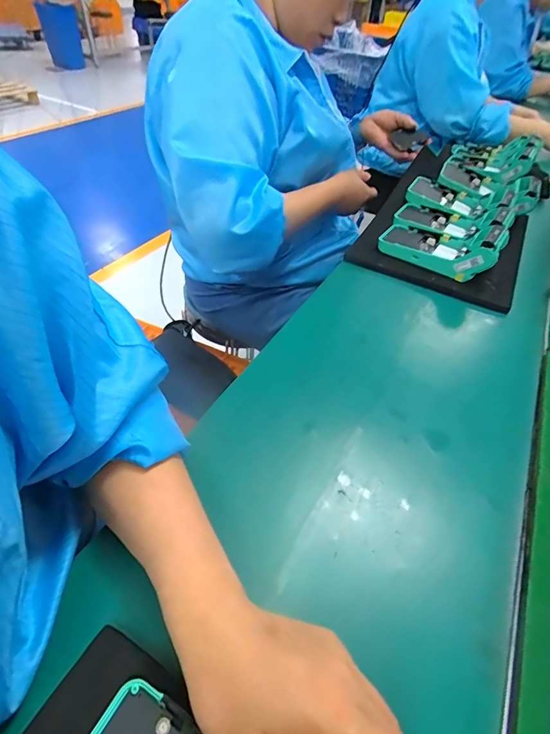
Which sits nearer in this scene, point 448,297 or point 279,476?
point 448,297

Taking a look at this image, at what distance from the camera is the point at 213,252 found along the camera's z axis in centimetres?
61.2

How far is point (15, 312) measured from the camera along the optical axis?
18.9cm

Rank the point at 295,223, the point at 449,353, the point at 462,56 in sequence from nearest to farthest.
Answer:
the point at 449,353 < the point at 295,223 < the point at 462,56

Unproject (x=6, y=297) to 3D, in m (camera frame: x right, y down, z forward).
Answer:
(-0.129, -0.033, 0.185)

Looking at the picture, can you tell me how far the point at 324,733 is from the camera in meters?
0.181

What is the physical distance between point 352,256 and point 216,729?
1.888 ft

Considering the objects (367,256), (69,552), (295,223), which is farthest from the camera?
(295,223)

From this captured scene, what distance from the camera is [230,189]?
548mm

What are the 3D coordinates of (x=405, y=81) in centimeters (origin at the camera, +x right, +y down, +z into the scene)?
(39.1, -85.4, 115.3)

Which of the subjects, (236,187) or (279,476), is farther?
(279,476)

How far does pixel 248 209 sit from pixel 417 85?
0.916m

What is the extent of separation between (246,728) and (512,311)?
0.559 m

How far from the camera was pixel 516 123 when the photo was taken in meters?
1.293

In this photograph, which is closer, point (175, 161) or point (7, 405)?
point (7, 405)

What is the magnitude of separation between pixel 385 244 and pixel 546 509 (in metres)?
0.427

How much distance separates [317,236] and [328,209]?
2.41 inches

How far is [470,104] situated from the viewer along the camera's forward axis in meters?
1.105

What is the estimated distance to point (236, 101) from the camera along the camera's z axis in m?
0.554

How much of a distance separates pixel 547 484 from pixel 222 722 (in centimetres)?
31.8

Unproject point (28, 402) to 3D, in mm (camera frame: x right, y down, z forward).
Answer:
(-134, 19, 209)

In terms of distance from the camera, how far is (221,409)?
71.5 centimetres

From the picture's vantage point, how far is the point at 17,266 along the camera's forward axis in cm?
18.4
